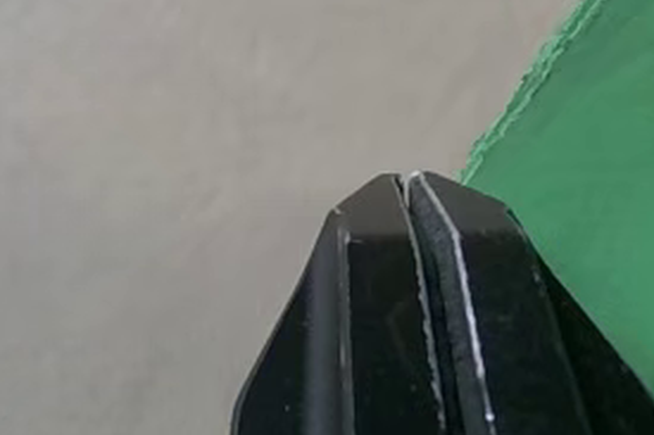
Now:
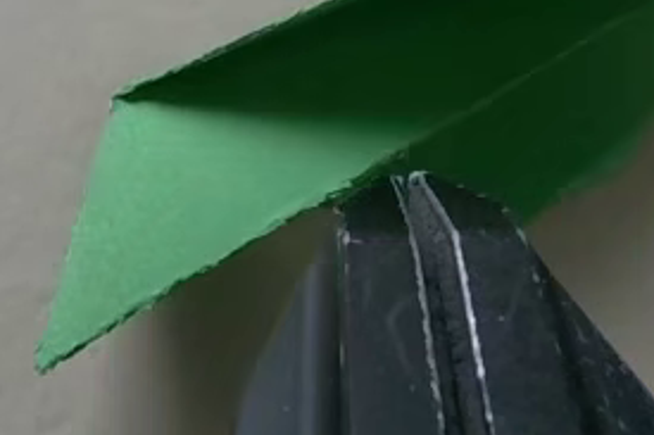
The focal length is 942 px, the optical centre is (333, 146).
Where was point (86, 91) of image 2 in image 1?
[94, 416]
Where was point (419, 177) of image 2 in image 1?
on the gripper
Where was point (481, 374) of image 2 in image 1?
on the gripper
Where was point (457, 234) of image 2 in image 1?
on the gripper
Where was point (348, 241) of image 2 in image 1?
on the gripper
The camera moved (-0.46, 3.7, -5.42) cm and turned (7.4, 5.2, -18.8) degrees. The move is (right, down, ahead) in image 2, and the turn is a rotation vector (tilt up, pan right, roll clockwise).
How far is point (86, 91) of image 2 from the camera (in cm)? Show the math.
In image 1: (94, 416)
Lens distortion: small
Corrected for the turn = (94, 416) rotated by (-7.4, -5.2, 18.8) degrees = (-112, 448)
Shift in y = 448 - 91 = 357 px
Pixels from centre = 448 - 146 = 302 px
Depth = (focal length * move down - pixels from centre * move ahead) / shift = (942 * 3.7 - 302 * (-5.42)) / 357 = (3485.4 - (-1636.84)) / 357 = 5122.24 / 357 = 14.3 cm
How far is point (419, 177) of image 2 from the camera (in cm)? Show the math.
In image 1: it moves with the camera, so can't triangulate
Depth ≈ 8.8 cm
